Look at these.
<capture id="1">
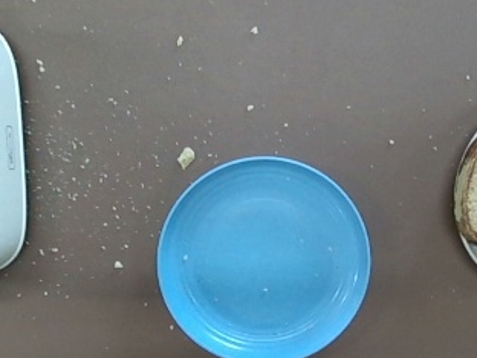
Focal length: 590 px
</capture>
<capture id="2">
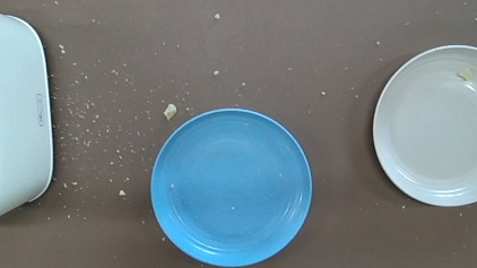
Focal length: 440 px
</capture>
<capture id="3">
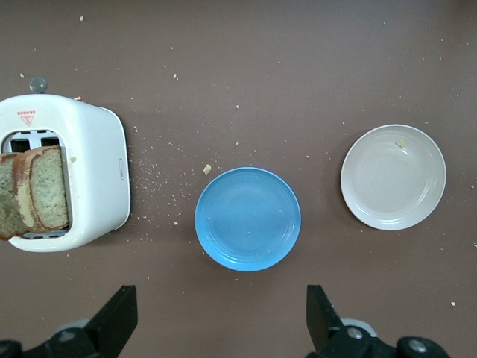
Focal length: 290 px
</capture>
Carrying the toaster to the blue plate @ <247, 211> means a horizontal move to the right in the frame.
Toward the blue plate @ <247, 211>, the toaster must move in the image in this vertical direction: down.
